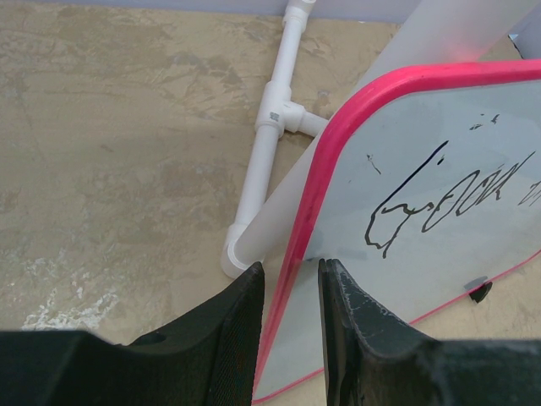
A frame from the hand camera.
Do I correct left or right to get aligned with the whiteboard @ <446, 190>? right
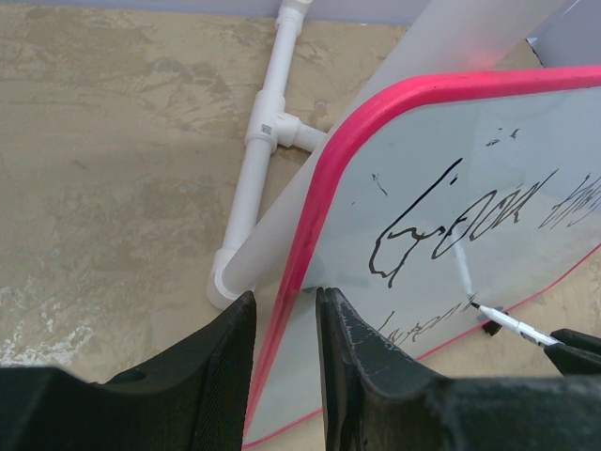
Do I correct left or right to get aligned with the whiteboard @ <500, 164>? right
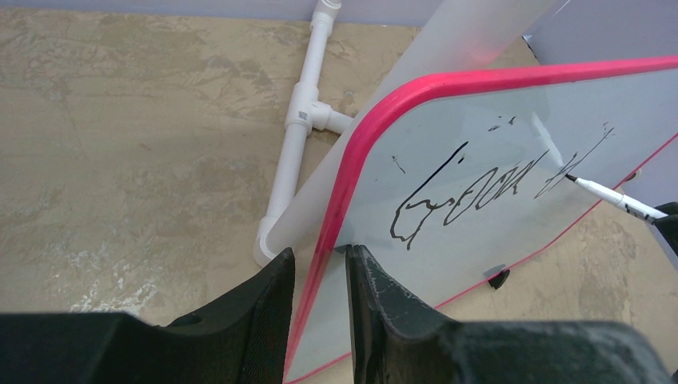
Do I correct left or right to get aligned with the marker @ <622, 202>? right
